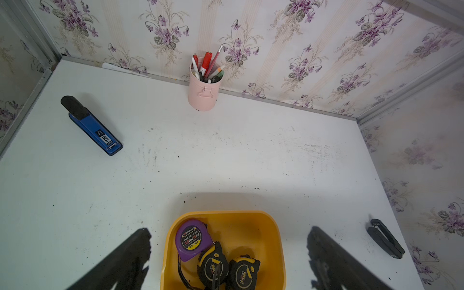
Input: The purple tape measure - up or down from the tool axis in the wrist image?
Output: Down.
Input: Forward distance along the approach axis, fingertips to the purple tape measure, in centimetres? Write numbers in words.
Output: Sixteen centimetres.
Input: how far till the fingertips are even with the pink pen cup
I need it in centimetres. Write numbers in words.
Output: Forty centimetres.
